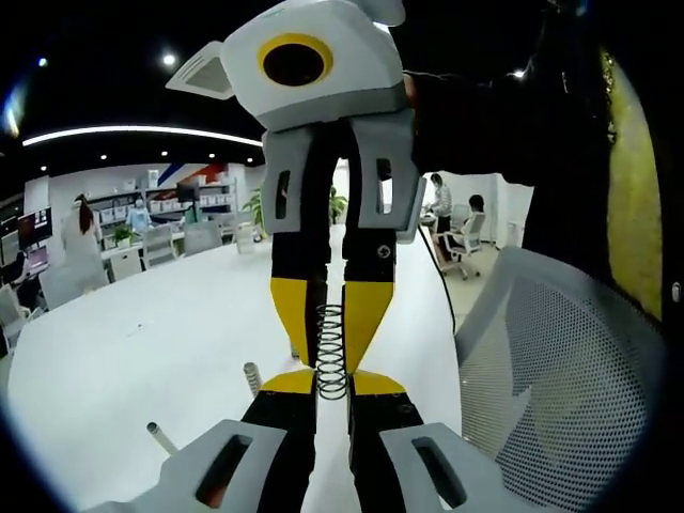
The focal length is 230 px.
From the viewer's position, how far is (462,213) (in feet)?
10.449

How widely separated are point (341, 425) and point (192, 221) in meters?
4.361

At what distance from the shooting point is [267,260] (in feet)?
2.871

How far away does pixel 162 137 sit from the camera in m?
3.359

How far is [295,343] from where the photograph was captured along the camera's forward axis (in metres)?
0.107

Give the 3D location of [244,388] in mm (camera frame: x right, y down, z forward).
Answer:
(-115, 155, 235)

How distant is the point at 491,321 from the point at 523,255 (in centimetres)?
10.5

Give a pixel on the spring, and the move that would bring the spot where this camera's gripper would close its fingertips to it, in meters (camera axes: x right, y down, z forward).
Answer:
[332,352], offset (-0.005, -0.015, -0.009)

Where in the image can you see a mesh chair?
[566,374]

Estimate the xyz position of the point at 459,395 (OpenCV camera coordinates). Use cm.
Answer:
(14.3, 15.3, 20.3)

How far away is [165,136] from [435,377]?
5929 mm

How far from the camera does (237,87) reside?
0.232ft

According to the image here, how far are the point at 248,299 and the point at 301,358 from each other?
0.445 metres

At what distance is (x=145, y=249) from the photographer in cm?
215.0

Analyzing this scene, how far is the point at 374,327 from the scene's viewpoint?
0.095 meters

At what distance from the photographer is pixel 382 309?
3.71 inches

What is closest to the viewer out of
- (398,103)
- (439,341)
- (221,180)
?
(398,103)

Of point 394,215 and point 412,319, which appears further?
point 412,319

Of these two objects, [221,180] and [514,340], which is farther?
[221,180]
